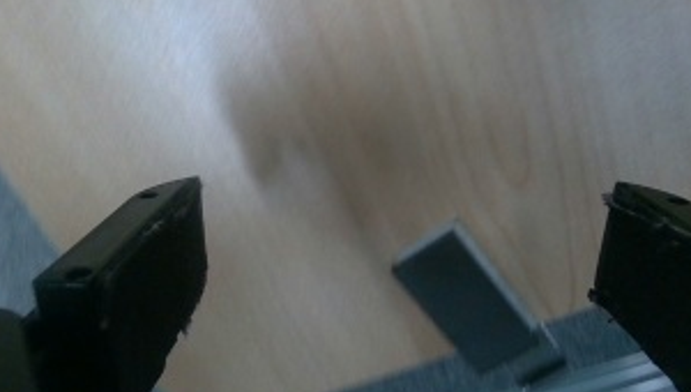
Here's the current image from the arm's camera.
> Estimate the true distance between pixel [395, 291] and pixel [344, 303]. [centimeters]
1.5 cm
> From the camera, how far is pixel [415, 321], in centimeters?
14.4 cm
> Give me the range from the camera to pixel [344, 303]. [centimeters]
14.2 cm
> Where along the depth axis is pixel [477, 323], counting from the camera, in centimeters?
14.2 cm
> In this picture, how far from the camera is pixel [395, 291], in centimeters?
14.1 cm
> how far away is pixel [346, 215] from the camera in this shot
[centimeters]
13.2 cm
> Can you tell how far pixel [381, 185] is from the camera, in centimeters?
12.8 cm
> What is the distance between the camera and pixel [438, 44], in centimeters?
11.5 cm
